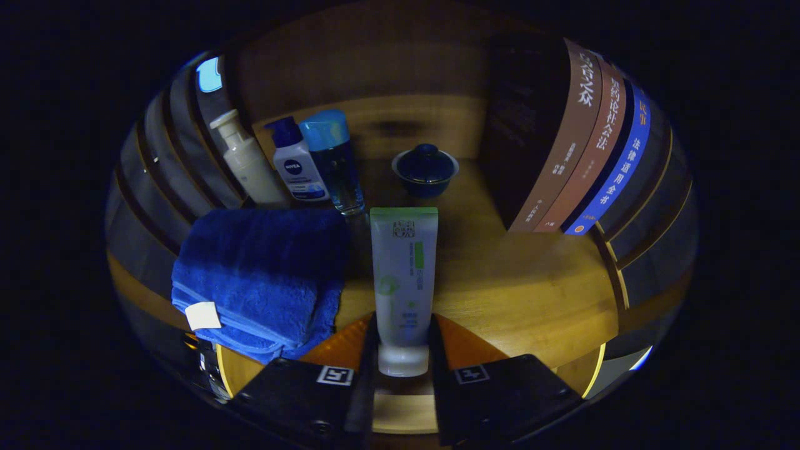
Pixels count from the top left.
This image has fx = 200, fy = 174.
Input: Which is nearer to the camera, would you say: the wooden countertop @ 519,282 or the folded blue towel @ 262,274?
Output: the folded blue towel
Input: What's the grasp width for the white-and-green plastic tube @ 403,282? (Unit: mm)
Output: 33 millimetres
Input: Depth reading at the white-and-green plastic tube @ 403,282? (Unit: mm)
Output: 107 millimetres
